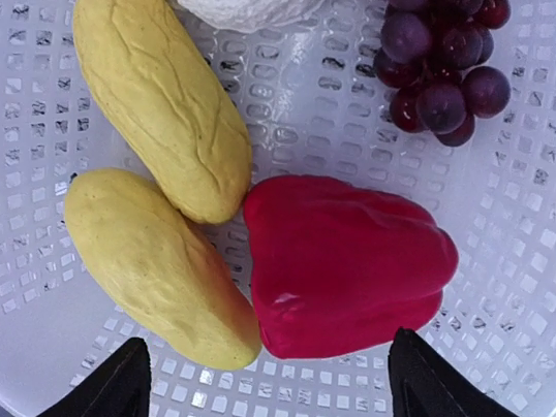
The lateral offset of the red pepper @ 356,264 from the gripper fingertips is 31 mm right.
Projected onto the approach axis, the distance from the fingertips to the basket @ 516,195 comes to 51 mm.
Aligning the TCP with the basket @ 516,195 requires a shift to the right.
Looking through the wrist camera, the vertical separation between the gripper's forward line and the basket @ 516,195 is 23 mm up.
The red pepper @ 356,264 appears at a camera distance of 118 mm.
